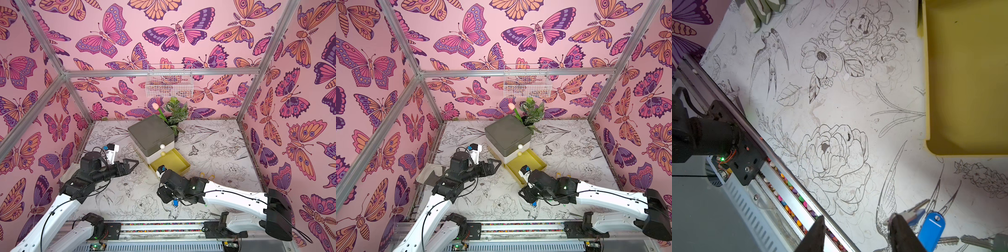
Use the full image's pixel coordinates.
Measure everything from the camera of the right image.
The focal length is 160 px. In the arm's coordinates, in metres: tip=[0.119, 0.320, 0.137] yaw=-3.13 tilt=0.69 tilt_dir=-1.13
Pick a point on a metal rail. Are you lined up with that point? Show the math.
Metal rail: pixel (784, 172)
Going straight down, the gripper lands at: (891, 190)
Offset right in the picture ≈ -0.189 m
Offset up in the picture ≈ 0.018 m
Picture right, in the arm's axes = (cos(yaw), sin(yaw)) = (cos(-3.13), sin(-3.13)) = (-1.000, -0.012)
Picture up, in the arm's axes = (-sin(yaw), cos(yaw)) = (0.012, -1.000)
Move = offset right × picture right + offset up × picture up = -0.189 × (-1.000, -0.012) + 0.018 × (0.012, -1.000) = (0.189, -0.016) m
New position = tip + move = (0.119, 0.320) + (0.189, -0.016) = (0.308, 0.304) m
Length of the move = √(0.189² + (-0.016)²) = 0.190 m
Lined up (within 0.02 m)? 0.190 ≥ 0.02, so no
